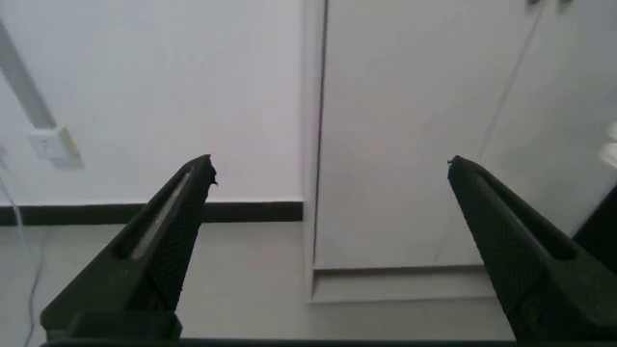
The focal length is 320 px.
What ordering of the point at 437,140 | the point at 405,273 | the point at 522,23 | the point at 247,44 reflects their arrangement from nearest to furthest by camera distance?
1. the point at 522,23
2. the point at 437,140
3. the point at 247,44
4. the point at 405,273

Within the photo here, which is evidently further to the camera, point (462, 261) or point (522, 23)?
point (462, 261)

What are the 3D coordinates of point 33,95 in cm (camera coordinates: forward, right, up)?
(56.7, -49.7, 14.9)

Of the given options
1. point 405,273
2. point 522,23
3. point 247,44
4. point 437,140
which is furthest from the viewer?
point 405,273

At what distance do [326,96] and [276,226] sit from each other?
0.475m

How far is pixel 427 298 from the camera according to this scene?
2.150 ft

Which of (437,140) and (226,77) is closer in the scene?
(437,140)

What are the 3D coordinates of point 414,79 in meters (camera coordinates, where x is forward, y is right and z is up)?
(0.349, 0.120, 0.109)

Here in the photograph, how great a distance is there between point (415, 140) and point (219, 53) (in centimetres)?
37.0

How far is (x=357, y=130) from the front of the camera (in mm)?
382

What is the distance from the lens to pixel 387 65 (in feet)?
1.103

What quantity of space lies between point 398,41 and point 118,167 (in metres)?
0.622

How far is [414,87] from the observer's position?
354mm

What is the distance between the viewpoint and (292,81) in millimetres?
584

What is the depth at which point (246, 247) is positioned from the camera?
2.376ft

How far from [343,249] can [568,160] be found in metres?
0.349

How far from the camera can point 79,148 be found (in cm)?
64.3

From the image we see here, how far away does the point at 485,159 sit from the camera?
0.422m

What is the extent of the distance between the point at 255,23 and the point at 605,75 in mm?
485

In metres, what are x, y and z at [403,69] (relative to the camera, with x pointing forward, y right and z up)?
(0.341, 0.106, 0.117)

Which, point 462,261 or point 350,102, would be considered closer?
point 350,102

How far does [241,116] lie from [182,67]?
134mm

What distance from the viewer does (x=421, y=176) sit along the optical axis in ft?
1.439
